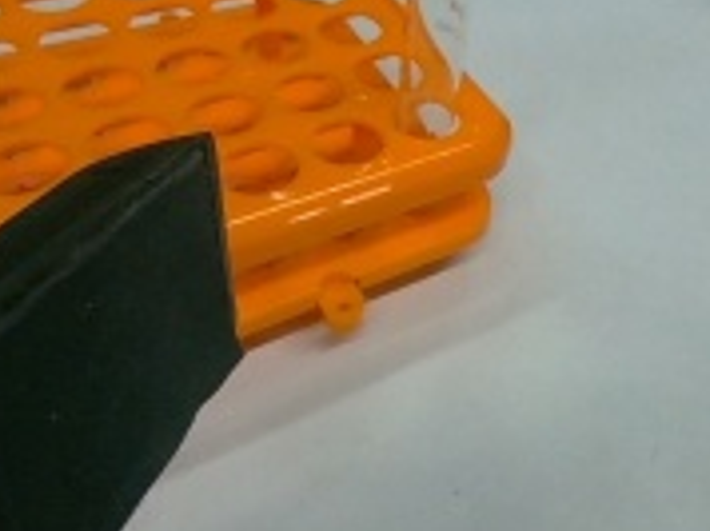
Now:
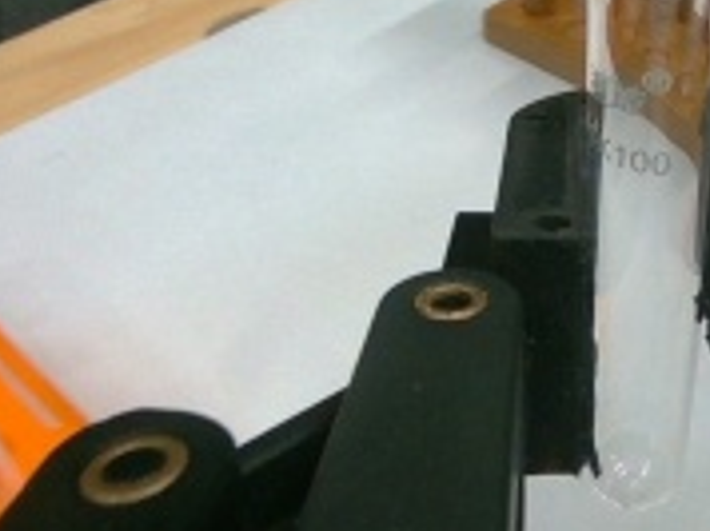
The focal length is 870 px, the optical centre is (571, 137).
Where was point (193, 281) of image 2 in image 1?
[491, 50]
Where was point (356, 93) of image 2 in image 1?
out of view
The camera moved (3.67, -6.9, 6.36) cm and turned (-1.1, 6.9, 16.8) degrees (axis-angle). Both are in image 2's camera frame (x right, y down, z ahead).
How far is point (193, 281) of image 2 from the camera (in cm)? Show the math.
Match in image 1: (491, 50)
Lens distortion: small
With the camera's turn undone = (491, 50) rotated by (1.1, -6.9, -16.8) degrees = (360, 74)
Parallax in y = 74 − 281 = -207 px
Pixels from centre = 74 − 137 = -63 px
Depth = (focal length × move down − pixels from centre × move ahead) ÷ parallax = (870 × (-6.9) − (-63) × 6.36) ÷ (-207) = (-6003 − (-400.68)) ÷ (-207) = -5602.32 ÷ (-207) = 27.1 cm
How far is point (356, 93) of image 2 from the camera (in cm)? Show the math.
Match in image 1: out of view, so can't triangulate
Depth by eye ≈ 34.3 cm
